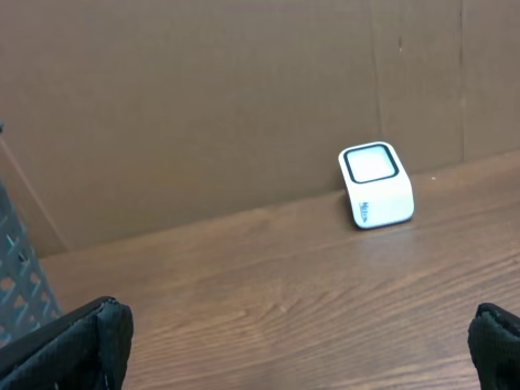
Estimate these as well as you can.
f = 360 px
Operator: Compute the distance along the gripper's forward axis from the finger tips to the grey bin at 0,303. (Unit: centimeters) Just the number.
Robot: 13.5
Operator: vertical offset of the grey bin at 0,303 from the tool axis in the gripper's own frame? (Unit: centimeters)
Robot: 12.3 down
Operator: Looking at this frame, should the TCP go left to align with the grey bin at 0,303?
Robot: yes
